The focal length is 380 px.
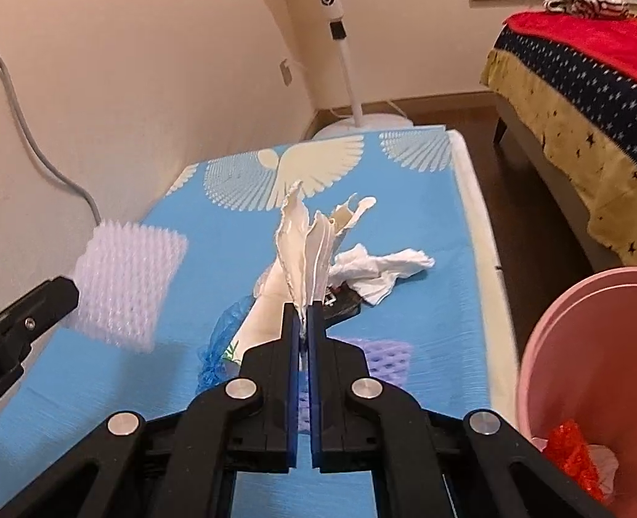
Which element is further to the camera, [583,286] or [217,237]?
[217,237]

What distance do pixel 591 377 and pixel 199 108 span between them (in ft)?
2.667

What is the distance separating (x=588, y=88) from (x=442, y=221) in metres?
0.375

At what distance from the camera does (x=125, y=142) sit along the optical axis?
0.509 metres

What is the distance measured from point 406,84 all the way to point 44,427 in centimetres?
159.1

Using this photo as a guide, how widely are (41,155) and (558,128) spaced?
0.821 m

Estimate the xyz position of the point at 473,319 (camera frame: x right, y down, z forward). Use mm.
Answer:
(118, 48, 270)

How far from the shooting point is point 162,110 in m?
0.599

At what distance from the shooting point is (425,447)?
64 mm

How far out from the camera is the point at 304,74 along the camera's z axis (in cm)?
145.4

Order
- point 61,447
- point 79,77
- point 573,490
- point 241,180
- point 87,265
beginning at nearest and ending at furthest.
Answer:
1. point 573,490
2. point 87,265
3. point 61,447
4. point 79,77
5. point 241,180

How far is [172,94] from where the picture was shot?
624 mm

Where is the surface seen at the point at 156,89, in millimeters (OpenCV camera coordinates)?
(-286, -295, 574)

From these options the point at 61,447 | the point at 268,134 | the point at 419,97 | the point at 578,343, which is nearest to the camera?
the point at 61,447

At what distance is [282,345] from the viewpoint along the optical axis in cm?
10.0

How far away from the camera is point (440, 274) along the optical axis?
1.053ft

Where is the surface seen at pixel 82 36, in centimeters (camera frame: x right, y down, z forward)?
(-33.7, -31.0, 39.3)

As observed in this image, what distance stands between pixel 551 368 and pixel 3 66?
0.660 m

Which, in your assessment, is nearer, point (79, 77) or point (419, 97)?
point (79, 77)

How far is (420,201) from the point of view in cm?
40.5

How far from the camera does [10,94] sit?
11.76 inches

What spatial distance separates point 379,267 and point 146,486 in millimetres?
277
